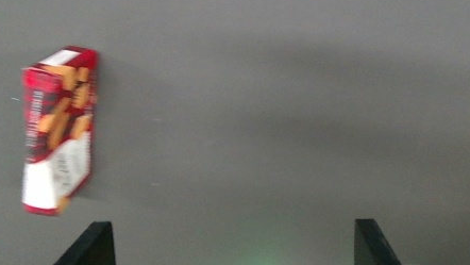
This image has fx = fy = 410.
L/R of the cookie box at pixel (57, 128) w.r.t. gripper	left
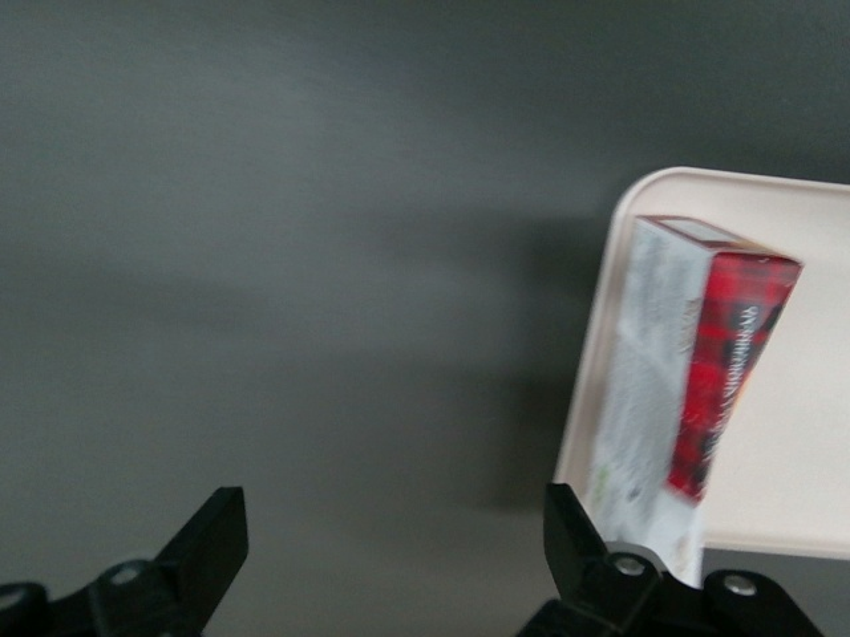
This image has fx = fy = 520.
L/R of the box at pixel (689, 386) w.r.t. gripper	right
